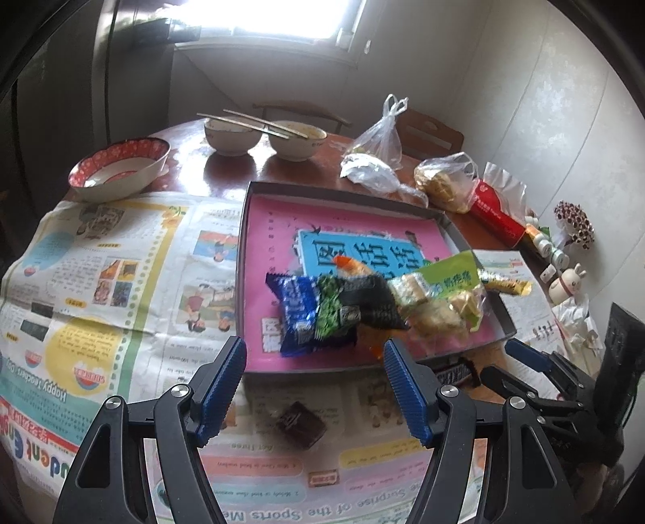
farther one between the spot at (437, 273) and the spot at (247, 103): The spot at (247, 103).
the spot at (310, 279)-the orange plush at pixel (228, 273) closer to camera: No orange plush visible.
